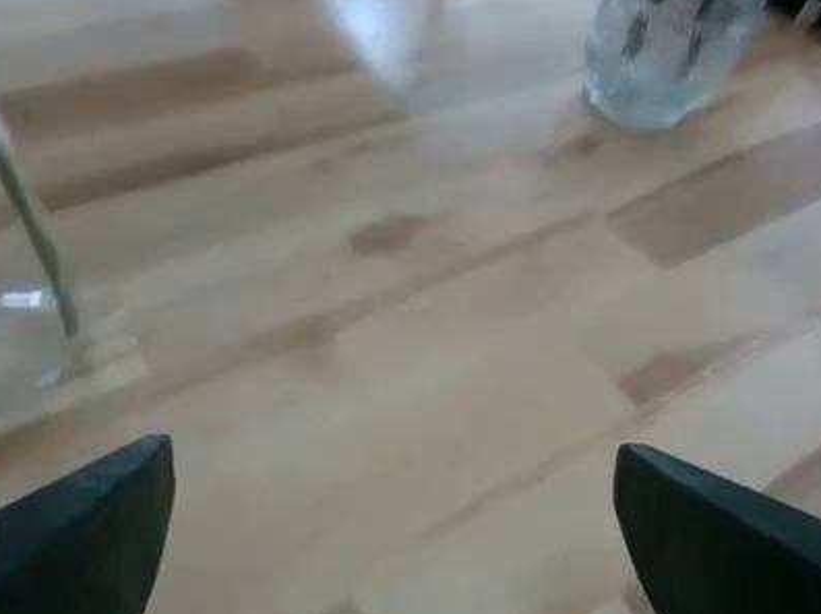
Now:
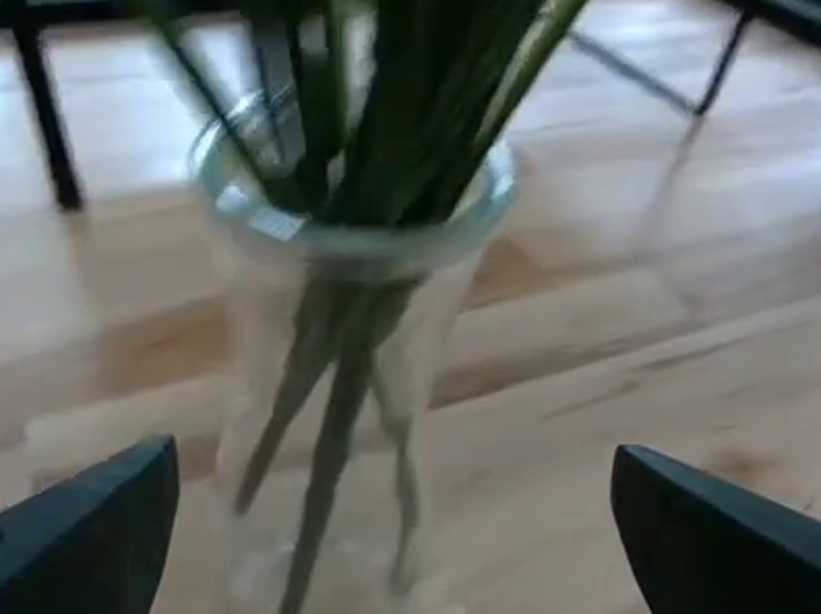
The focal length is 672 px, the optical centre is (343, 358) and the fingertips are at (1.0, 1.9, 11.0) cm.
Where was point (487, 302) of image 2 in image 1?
[204, 101]
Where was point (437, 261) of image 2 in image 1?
out of view
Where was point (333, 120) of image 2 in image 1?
out of view
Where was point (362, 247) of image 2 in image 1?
out of view
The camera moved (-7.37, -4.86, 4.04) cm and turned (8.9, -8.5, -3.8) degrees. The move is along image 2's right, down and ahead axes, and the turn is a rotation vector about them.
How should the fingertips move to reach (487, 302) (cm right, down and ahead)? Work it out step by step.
In image 1: (204, 101)
Lens distortion: small
Corrected for the turn = (204, 101) rotated by (-8.9, 8.5, 3.8) degrees = (322, 213)
Parallax in x = 322 - 487 = -165 px
Pixels from centre = 322 - 343 = -21 px
Depth = (focal length × move right - pixels from centre × move ahead) / parallax = (672 × (-7.37) - (-21) × 4.04) / (-165) = (-4952.64 - (-84.84)) / (-165) = -4867.8 / (-165) = 29.5 cm
Right of the camera = (x - centre x) × depth / focal length = (487 - 343) × 29.5 / 672 = 6.3 cm
Down from the camera = (y - centre y) × depth / focal length = (302 - 358) × 29.5 / 672 = -2.5 cm
Offset = (right, down, depth) - fingertips = (6.3, -2.5, 29.5) - (1.0, 1.9, 11.0) = (5.3, -4.4, 18.5) cm
Between the fingers? no
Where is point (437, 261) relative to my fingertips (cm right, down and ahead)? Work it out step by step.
In image 1: out of view, so can't triangulate
Depth by eye ≈ 9.9 cm
Right of the camera = (x - centre x) × depth / focal length = (437 - 343) × 9.9 / 672 = 1.4 cm
Down from the camera = (y - centre y) × depth / focal length = (261 - 358) × 9.9 / 672 = -1.4 cm
Offset = (right, down, depth) - fingertips = (1.4, -1.4, 9.9) - (1.0, 1.9, 11.0) = (0.4, -3.3, -1.1) cm
Between the fingers? no
